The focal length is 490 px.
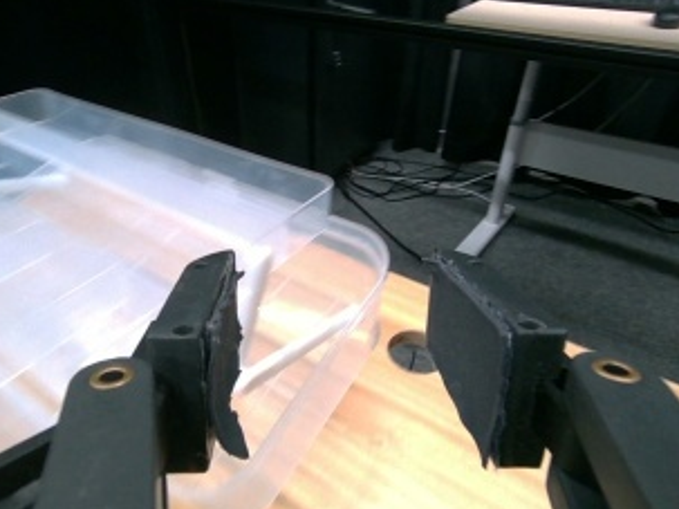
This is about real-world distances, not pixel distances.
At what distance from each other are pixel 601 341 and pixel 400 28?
0.955 m

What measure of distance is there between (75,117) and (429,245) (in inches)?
55.99

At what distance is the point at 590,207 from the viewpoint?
187.9cm

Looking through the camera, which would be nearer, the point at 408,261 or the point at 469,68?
the point at 408,261

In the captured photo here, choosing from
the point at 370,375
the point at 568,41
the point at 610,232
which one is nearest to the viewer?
the point at 370,375

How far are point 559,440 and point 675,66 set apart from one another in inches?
39.46

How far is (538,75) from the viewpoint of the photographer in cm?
142.6

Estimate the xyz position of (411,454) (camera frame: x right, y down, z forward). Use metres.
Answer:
(0.049, 0.139, 0.346)

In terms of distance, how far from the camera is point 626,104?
163.0cm

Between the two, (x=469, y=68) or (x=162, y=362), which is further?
(x=469, y=68)

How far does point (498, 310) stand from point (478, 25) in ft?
3.513

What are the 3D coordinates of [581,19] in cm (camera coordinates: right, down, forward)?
(50.2, -49.1, 105.9)

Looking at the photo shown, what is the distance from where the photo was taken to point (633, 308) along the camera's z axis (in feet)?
4.764

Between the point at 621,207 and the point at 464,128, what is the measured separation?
640 mm

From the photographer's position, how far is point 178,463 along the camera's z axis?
0.074m

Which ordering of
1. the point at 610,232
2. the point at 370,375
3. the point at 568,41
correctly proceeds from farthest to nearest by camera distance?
the point at 610,232, the point at 568,41, the point at 370,375

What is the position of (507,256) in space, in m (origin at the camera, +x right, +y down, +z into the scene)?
(0.537, 0.007, 1.624)

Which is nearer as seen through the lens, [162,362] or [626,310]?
[162,362]

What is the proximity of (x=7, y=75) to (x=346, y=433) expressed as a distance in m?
1.257

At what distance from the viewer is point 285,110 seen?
1.630 meters

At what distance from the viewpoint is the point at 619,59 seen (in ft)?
2.916

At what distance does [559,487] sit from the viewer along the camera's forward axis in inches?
2.77

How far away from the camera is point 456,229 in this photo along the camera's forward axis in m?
1.742
